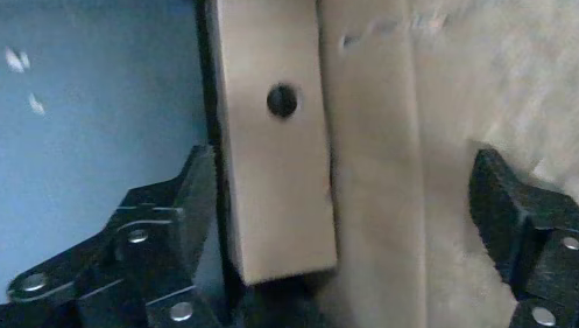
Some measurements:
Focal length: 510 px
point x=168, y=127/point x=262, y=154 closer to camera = Point x=262, y=154
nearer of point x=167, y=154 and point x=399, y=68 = Point x=399, y=68
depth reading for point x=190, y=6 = 28 centimeters
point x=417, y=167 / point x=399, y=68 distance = 4 centimeters
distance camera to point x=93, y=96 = 28 centimeters
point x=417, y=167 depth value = 19 centimeters
